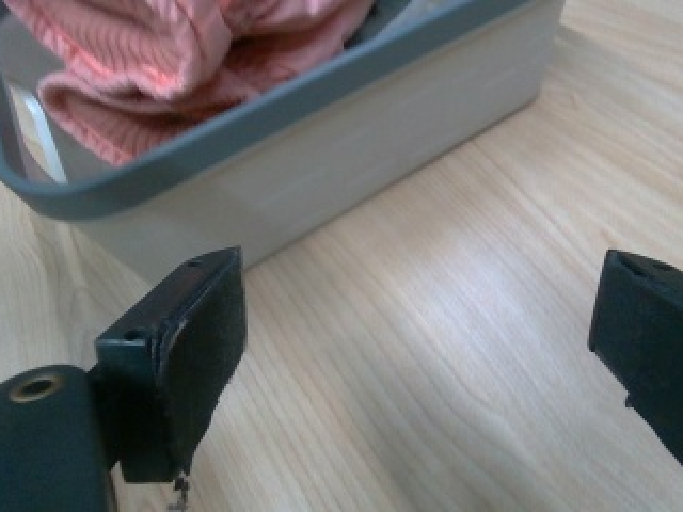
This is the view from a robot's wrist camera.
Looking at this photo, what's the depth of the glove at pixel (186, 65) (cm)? Approx. 17.9 cm
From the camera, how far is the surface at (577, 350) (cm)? Approx. 18.1 cm
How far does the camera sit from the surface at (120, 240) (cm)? Approx. 18.3 cm
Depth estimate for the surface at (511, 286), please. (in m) Approx. 0.202 m
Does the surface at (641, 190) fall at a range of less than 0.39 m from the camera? Yes
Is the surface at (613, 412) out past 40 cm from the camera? No
